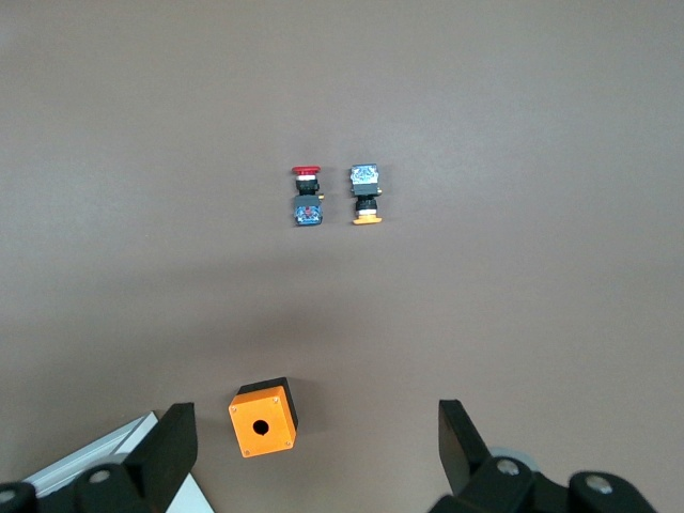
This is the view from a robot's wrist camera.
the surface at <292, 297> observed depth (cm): 59.3
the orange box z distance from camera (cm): 56.0
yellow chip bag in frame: No
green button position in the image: Not in the image
